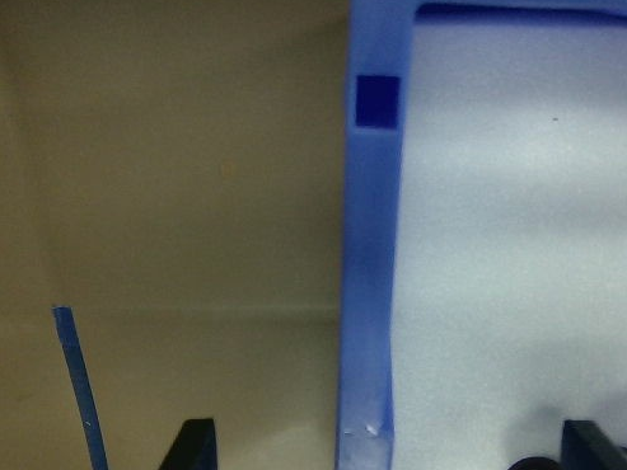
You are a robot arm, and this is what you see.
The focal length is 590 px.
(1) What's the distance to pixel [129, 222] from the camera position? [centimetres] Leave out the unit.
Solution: 27.4
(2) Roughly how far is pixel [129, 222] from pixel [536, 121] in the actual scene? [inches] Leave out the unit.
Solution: 7.2
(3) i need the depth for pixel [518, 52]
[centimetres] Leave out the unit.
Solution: 22.7
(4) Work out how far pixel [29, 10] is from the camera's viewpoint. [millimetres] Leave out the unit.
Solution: 244
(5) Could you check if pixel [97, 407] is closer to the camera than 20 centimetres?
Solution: No
